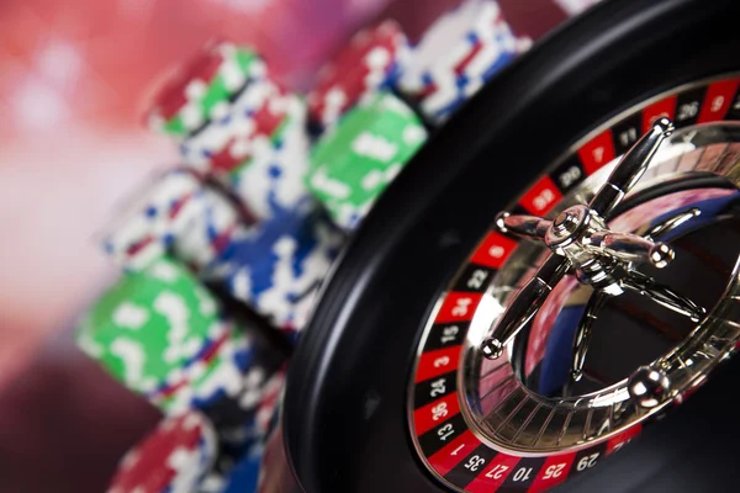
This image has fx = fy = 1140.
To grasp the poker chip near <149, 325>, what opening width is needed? Roughly 3.9 cm.
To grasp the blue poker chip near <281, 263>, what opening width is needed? Roughly 3.6 cm.
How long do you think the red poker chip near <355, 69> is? That's around 4.0 cm.
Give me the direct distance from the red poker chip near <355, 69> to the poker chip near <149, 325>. Somewhere around 10.1 cm.
